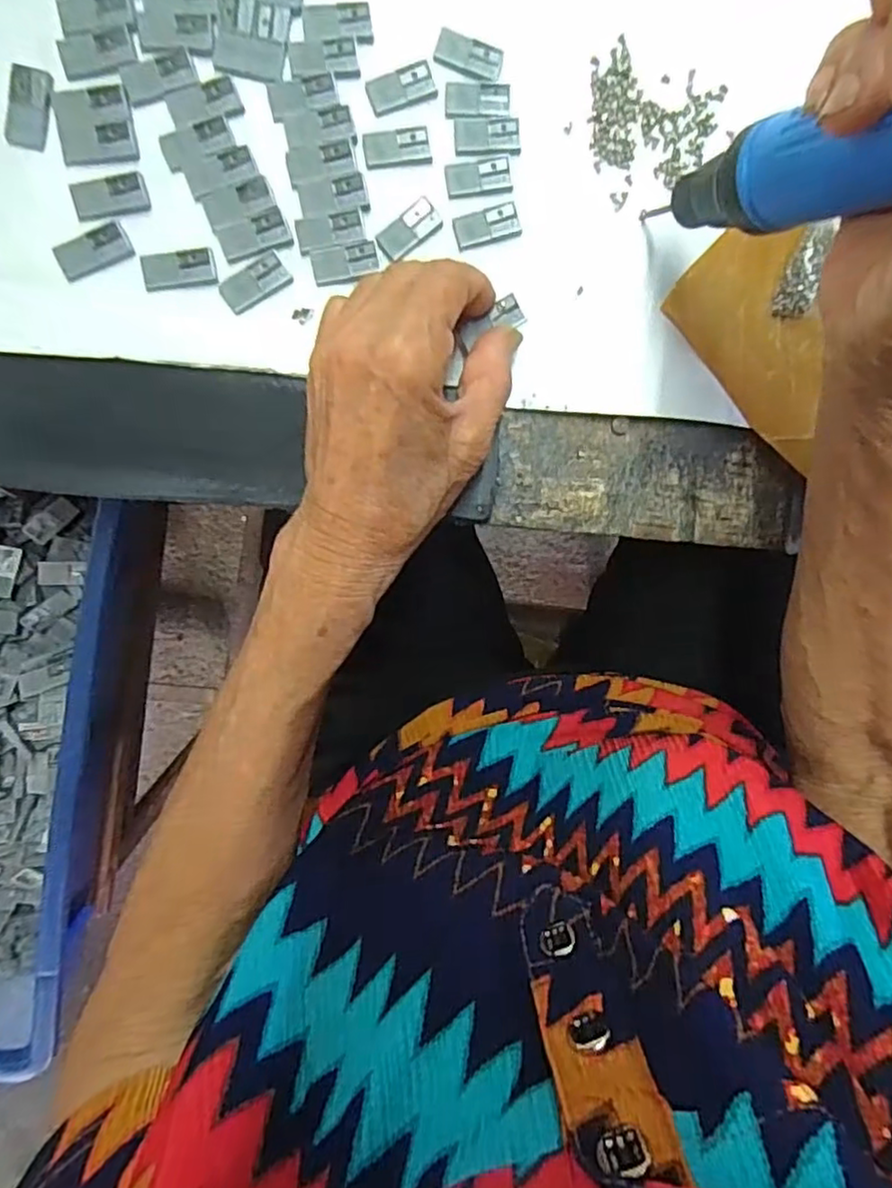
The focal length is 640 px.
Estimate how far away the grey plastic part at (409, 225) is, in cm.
26.6
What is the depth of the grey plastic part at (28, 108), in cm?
24.4
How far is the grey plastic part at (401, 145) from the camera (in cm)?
26.4
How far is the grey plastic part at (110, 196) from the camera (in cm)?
24.9
